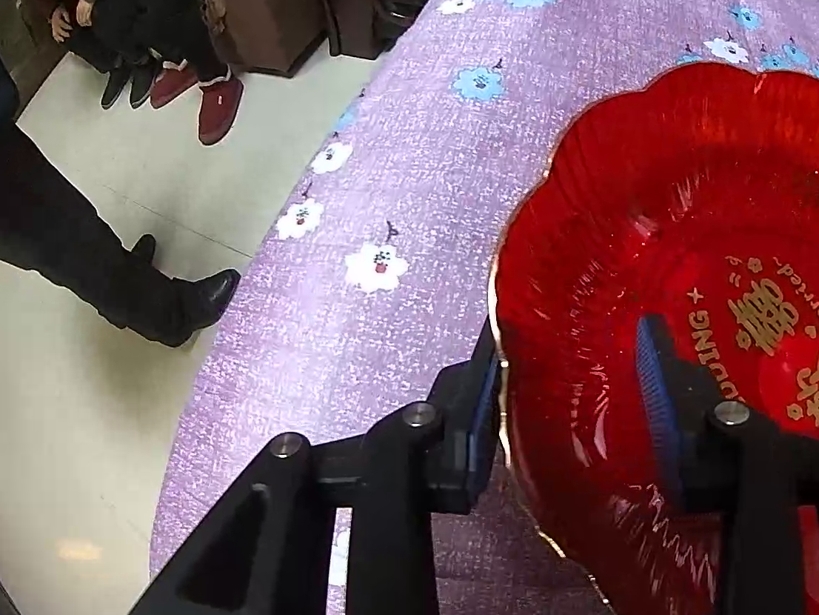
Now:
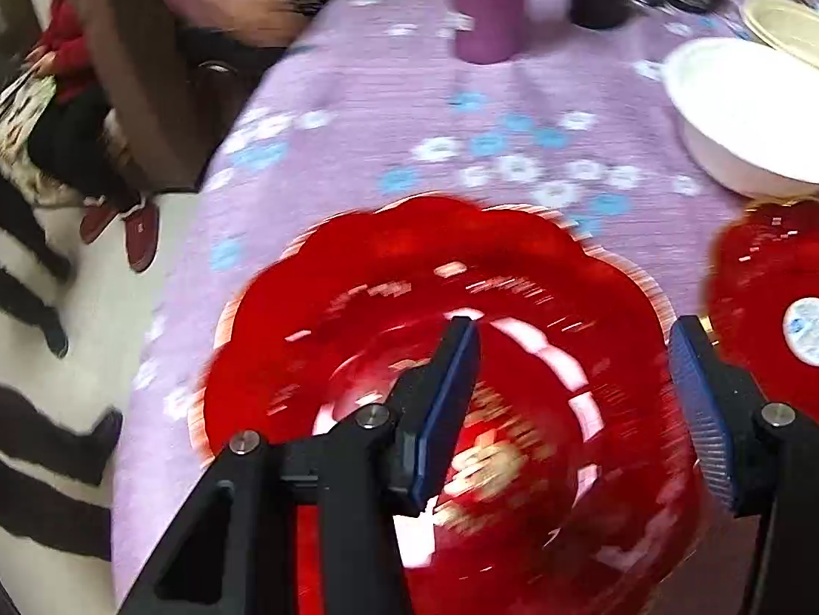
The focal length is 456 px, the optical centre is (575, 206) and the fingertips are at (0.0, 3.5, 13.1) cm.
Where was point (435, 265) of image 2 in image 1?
[795, 157]
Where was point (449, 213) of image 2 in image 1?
out of view
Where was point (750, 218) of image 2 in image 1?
out of view
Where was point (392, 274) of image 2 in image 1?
[749, 150]
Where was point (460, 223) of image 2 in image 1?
out of view
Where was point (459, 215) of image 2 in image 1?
out of view
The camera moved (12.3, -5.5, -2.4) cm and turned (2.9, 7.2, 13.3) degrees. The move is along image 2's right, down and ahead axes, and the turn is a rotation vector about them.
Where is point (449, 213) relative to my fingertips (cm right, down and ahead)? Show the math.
Match in image 1: out of view, so can't triangulate
Depth by eye ≈ 19.9 cm
Right of the camera = (x - centre x) × depth / focal length = (449 - 575) × 19.9 / 456 = -5.5 cm
Down from the camera = (y - centre y) × depth / focal length = (213 - 206) × 19.9 / 456 = 0.3 cm
Offset = (right, down, depth) - fingertips = (-5.5, 0.3, 19.9) - (0.0, 3.5, 13.1) = (-5.5, -3.2, 6.8) cm
Between the fingers? no
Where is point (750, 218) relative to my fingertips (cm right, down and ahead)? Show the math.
Match in image 1: out of view, so can't triangulate
Depth by eye ≈ 24.6 cm
Right of the camera ≈ 10.0 cm
Down from the camera ≈ 0.7 cm
Offset = (right, down, depth) - fingertips = (10.0, 0.7, 24.6) - (0.0, 3.5, 13.1) = (10.0, -2.8, 11.5) cm
Between the fingers? no
